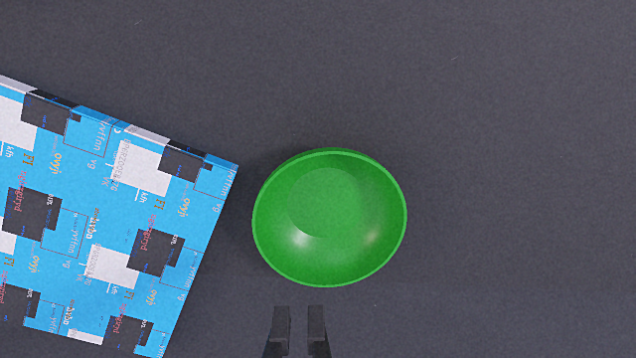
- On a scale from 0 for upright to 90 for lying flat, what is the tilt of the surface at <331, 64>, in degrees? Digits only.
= 90
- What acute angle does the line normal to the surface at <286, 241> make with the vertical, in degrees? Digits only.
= 40
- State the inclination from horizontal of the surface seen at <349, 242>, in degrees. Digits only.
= 33
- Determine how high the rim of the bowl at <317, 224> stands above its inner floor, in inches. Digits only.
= 1.0
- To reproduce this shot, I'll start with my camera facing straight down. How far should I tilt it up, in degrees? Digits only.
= 24
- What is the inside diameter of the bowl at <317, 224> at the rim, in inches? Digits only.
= 3.4
